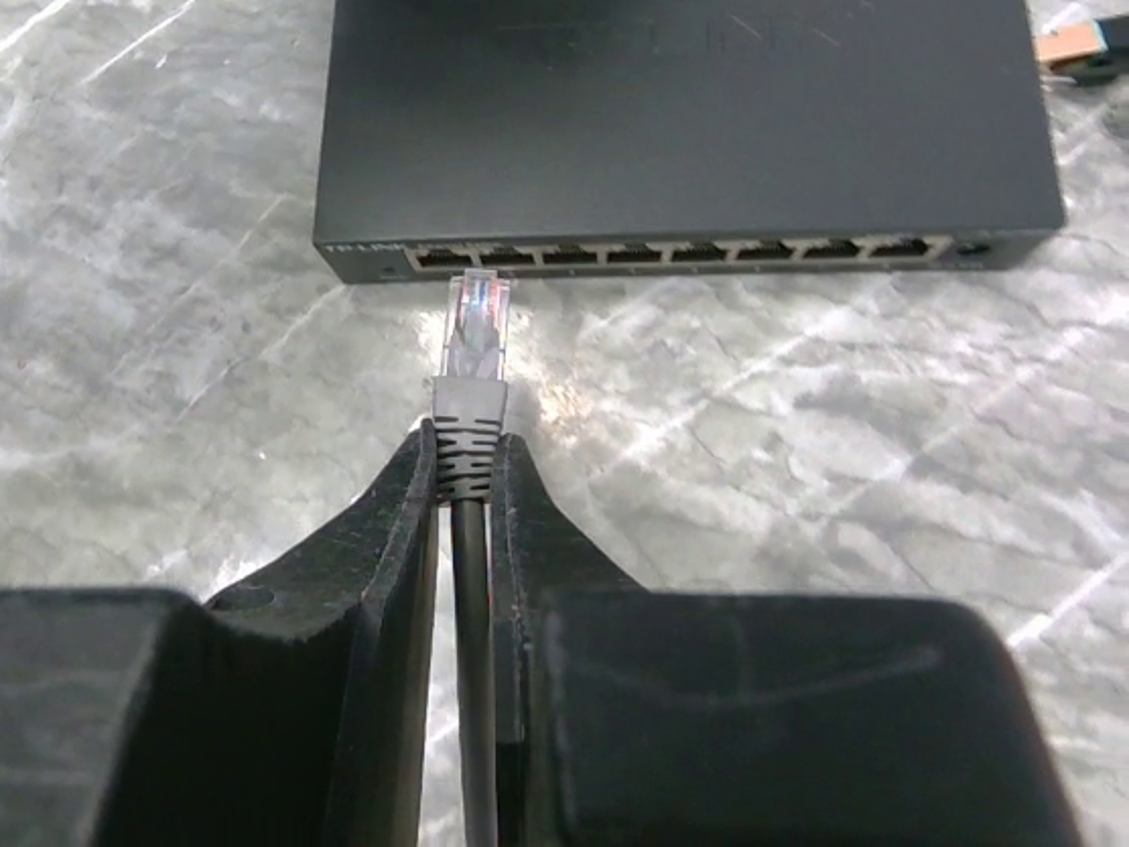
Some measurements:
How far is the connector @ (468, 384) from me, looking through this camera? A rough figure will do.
Approximately 0.15 m.
